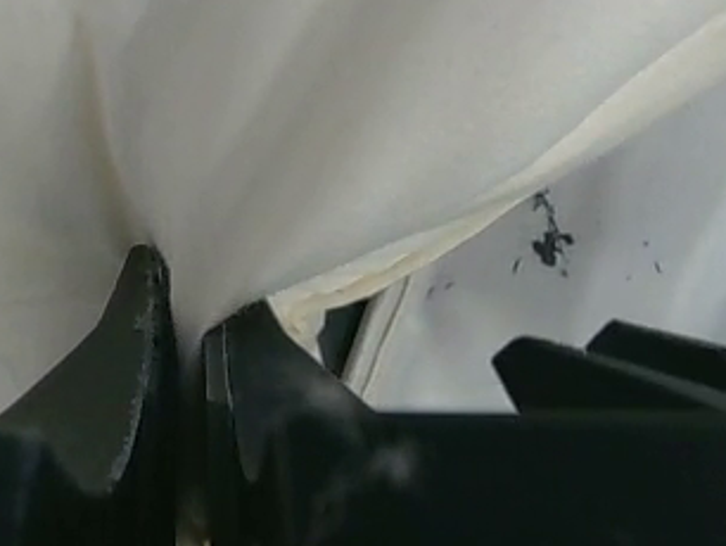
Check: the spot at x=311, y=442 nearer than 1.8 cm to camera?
no
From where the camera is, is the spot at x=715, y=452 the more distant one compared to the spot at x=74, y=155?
no
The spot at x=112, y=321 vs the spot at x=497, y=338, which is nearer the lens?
spot at x=112, y=321
